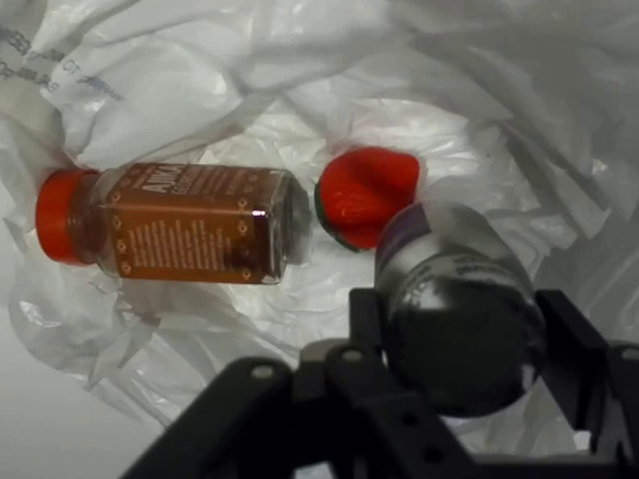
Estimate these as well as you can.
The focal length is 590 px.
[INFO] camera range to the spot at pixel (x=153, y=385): 0.28 m
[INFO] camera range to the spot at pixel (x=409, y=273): 0.16 m
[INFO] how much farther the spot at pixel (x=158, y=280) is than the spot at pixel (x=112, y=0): 0.06 m
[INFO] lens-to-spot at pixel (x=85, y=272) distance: 0.28 m
